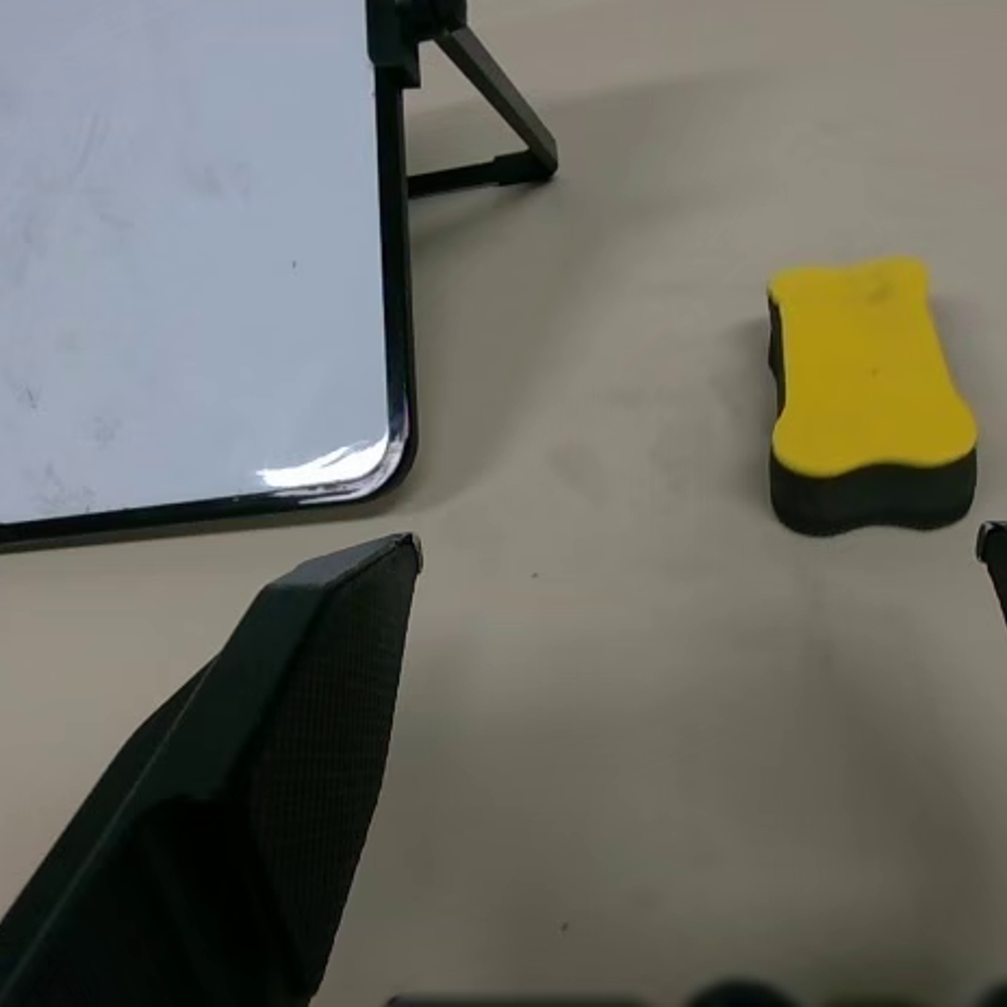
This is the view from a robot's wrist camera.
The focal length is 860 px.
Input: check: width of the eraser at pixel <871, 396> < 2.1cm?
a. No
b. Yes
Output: a
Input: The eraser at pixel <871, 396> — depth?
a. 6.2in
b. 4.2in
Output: a
